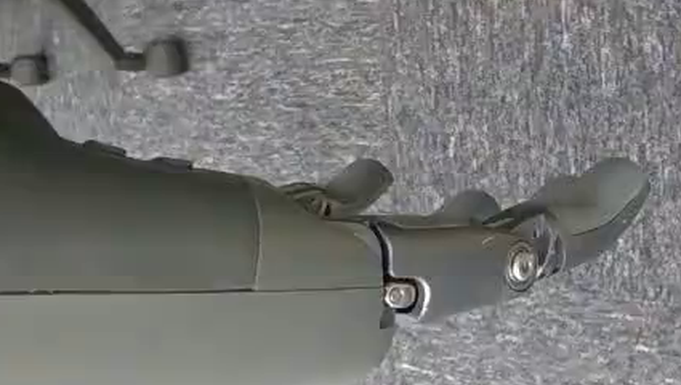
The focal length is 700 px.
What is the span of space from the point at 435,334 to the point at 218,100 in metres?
0.442

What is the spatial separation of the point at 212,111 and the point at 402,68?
13.33 inches

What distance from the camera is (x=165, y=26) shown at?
3.423ft

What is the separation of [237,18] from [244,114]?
0.130m

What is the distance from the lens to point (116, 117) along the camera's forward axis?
1164mm

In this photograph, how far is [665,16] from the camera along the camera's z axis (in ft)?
1.911

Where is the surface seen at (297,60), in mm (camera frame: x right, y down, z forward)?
(-52, -169, 891)

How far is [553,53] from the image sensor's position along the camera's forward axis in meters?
0.662

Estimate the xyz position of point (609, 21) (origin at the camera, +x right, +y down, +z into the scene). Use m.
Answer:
(0.255, -0.161, 0.618)

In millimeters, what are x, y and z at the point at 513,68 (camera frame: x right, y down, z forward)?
(179, -129, 696)

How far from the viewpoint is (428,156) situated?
0.787 meters

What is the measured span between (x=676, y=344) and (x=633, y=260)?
0.292 ft

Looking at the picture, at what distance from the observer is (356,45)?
2.705 feet

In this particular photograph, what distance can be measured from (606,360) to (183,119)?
2.226 feet

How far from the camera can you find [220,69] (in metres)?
0.986

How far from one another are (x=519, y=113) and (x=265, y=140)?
0.383 m

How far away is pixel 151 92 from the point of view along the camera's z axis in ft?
3.594

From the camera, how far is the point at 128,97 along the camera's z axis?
1133mm
